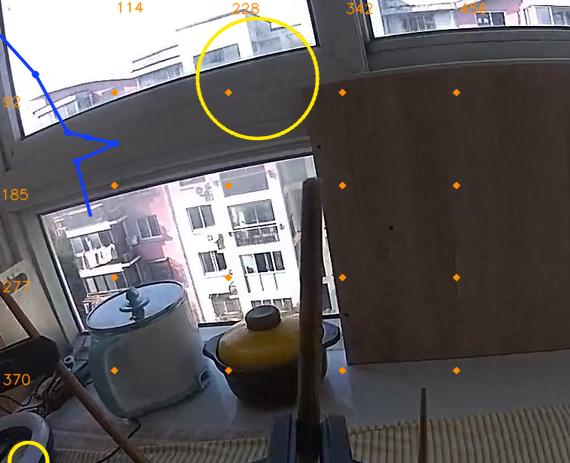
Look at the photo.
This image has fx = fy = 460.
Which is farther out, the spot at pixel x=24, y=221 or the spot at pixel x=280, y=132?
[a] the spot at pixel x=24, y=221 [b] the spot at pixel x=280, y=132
[a] the spot at pixel x=24, y=221
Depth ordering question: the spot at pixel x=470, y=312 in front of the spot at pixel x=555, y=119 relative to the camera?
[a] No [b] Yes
[a] No
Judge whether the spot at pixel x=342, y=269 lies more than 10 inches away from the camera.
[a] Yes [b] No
[a] Yes
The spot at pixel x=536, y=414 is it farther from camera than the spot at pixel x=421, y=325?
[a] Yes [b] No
[b] No
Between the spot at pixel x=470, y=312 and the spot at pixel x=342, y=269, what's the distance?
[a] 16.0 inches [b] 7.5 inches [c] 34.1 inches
[b] 7.5 inches
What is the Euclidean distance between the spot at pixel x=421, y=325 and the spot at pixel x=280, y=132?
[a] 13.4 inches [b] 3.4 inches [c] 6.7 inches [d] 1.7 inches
[a] 13.4 inches
